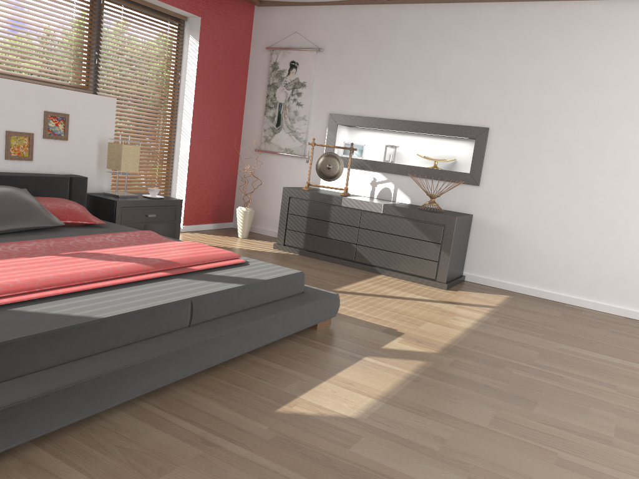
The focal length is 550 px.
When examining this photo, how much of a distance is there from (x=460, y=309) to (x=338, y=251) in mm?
1396

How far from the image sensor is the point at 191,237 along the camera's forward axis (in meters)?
5.39

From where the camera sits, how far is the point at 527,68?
15.2 feet

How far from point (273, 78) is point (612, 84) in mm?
3234

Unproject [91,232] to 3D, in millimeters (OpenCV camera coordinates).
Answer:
(-1419, -41, 3444)

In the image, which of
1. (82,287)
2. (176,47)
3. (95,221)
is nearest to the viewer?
(82,287)

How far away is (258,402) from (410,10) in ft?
13.7

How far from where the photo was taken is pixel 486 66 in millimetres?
4797

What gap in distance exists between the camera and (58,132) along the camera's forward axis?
4.17 metres

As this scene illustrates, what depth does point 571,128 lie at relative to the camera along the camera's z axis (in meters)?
4.50

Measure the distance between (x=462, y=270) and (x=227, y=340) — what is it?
306 centimetres

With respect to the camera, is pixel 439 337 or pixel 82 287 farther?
pixel 439 337

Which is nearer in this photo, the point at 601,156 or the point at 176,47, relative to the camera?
the point at 601,156

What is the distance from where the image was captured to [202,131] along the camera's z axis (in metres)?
5.63

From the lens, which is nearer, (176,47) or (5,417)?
(5,417)

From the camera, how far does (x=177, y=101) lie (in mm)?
5494

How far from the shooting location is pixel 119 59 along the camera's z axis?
4848 mm

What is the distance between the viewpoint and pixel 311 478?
5.58 ft

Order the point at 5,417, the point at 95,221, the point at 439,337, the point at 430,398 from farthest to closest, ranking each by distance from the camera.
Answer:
the point at 95,221 > the point at 439,337 > the point at 430,398 > the point at 5,417

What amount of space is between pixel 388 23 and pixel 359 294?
8.98 ft

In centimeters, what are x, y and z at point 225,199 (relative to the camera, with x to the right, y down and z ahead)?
(-104, -44, 615)

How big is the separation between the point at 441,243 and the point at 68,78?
3309 millimetres

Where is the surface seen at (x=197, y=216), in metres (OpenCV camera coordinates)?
(-1.28, -0.24, 5.81)
